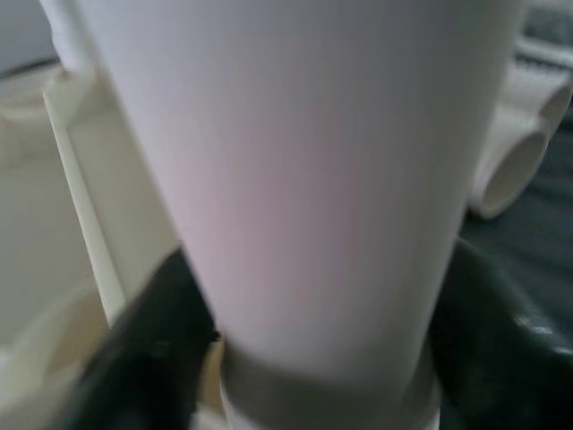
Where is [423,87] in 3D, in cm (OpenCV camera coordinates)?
(1.5, -1.4, 4.0)

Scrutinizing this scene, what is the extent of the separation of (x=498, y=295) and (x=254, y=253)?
0.138ft

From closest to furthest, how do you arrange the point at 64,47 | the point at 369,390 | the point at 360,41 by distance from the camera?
the point at 360,41 → the point at 369,390 → the point at 64,47

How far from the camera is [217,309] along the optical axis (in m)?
0.061

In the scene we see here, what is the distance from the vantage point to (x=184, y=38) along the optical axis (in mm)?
41

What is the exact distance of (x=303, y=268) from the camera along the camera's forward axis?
50mm

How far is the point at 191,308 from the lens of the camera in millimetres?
66

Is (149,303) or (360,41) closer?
(360,41)

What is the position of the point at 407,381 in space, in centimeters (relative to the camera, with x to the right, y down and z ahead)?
(2.2, 3.0, 6.4)

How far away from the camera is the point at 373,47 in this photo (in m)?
0.039

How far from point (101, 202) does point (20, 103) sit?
15.2 centimetres

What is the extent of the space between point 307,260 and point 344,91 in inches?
0.88

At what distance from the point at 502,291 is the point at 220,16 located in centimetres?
6.0

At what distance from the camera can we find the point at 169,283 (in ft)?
0.217

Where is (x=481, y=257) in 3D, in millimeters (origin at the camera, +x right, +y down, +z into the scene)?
(36, 9, 67)

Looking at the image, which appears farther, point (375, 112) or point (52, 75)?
point (52, 75)

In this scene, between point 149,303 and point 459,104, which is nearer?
point 459,104

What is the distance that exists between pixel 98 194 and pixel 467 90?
17.8cm

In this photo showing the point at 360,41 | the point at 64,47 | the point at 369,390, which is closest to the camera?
the point at 360,41

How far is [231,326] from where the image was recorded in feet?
0.198

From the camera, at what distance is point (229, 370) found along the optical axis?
0.225 ft

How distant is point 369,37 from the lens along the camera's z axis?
3.8cm
